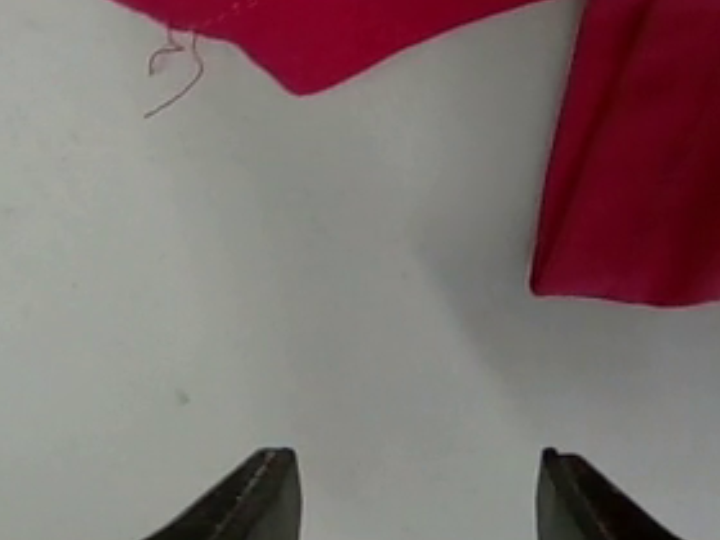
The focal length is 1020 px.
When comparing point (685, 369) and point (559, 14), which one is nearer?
point (559, 14)

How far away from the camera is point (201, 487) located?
241 millimetres

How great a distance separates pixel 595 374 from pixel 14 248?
0.117 m

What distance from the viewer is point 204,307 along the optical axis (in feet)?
0.672

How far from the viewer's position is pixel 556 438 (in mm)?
214

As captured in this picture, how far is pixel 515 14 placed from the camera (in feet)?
0.516

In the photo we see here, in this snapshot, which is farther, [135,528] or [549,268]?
[135,528]

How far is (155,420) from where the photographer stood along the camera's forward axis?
22.8 centimetres

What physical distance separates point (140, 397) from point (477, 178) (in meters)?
0.094

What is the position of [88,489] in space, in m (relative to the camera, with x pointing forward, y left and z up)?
(0.248, 0.066, -0.054)

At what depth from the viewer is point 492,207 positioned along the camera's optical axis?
180 millimetres

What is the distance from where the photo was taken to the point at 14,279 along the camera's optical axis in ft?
0.679

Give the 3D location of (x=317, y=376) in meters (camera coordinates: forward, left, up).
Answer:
(0.213, 0.009, -0.022)

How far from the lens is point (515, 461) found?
220 mm

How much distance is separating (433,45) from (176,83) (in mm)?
44

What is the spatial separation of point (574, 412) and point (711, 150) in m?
0.070

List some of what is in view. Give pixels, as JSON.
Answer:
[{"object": "loose thread", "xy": [199, 60]}]

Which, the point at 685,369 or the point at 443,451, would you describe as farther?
the point at 443,451
